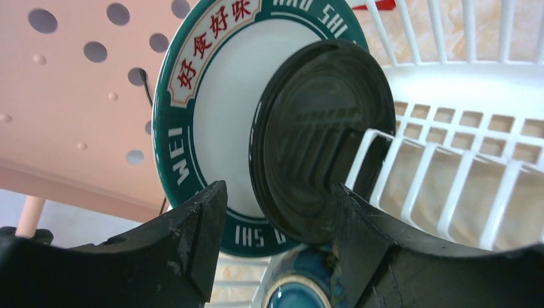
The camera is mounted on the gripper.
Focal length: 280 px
Query: Of the spot at x=442, y=188 and the spot at x=94, y=187, which one is farther from the camera?
Result: the spot at x=94, y=187
Query: Verify: the spot at x=496, y=59 has smaller depth from the camera than the spot at x=240, y=17. (yes/no)
Result: no
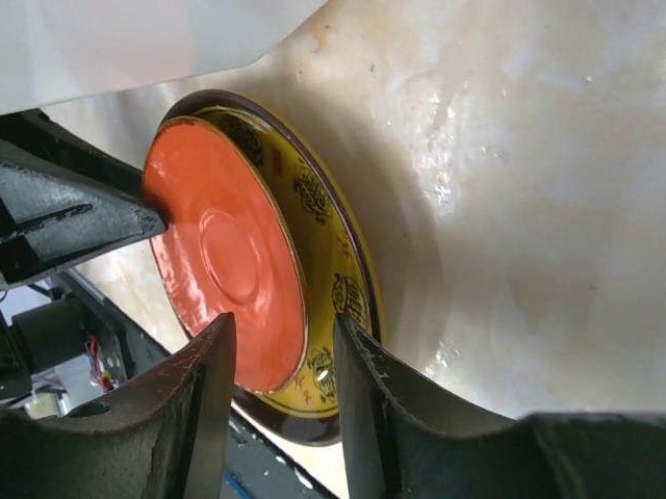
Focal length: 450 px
Query: Of the spot at x=117, y=102 and the spot at x=658, y=57, which one is farther from the camera?
Result: the spot at x=117, y=102
Query: Verify: the spot at x=52, y=241 has smaller depth from the camera than the spot at x=656, y=28. (yes/no)
Result: no
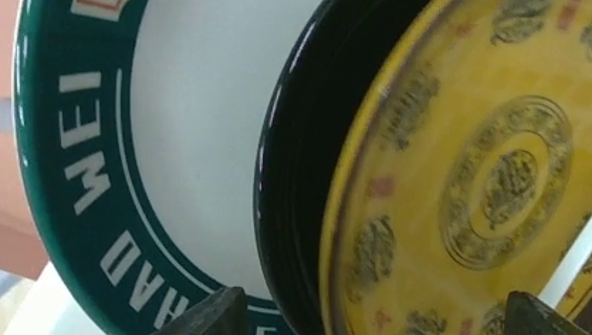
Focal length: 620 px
Query: Of the spot at x=105, y=305 and the spot at x=220, y=305, which one is farther from the camera?
Result: the spot at x=105, y=305
Query: Verify: the spot at x=80, y=94 has smaller depth from the camera than the spot at x=420, y=250. (yes/no)
Result: yes
